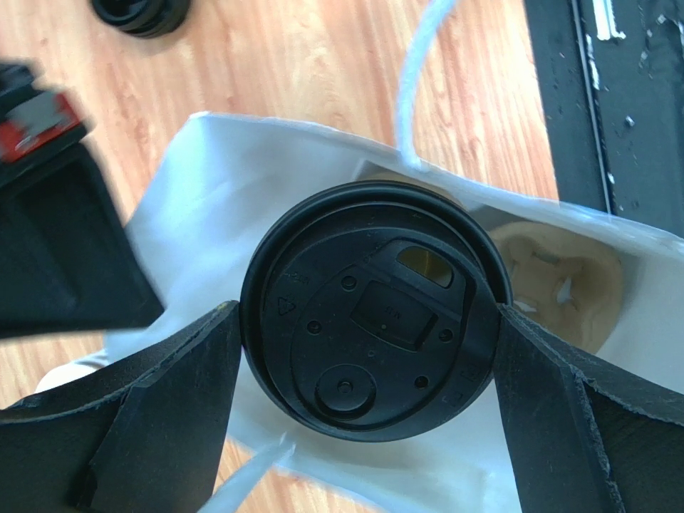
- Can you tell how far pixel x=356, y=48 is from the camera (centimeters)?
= 39.2
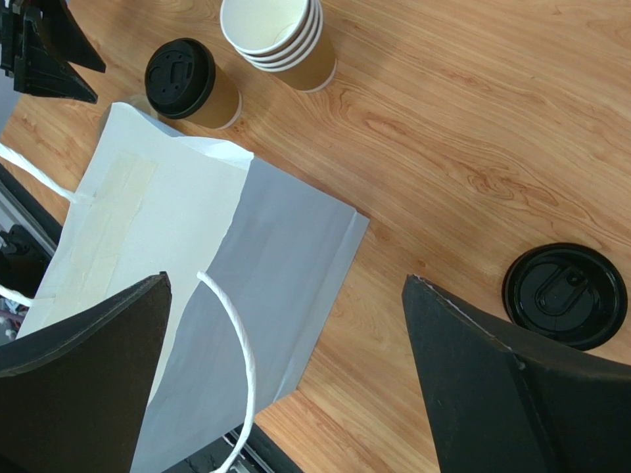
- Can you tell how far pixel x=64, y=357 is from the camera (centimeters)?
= 7.8
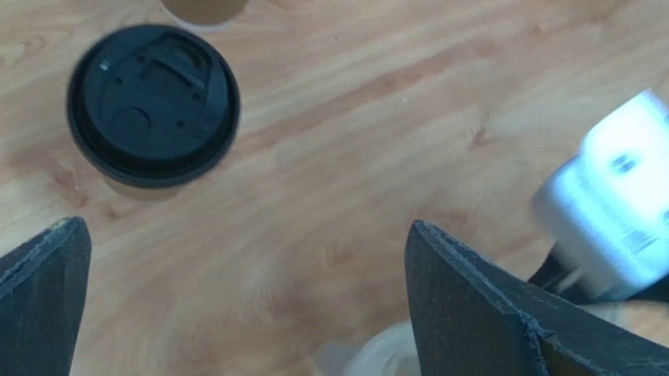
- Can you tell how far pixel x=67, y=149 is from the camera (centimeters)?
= 41.2
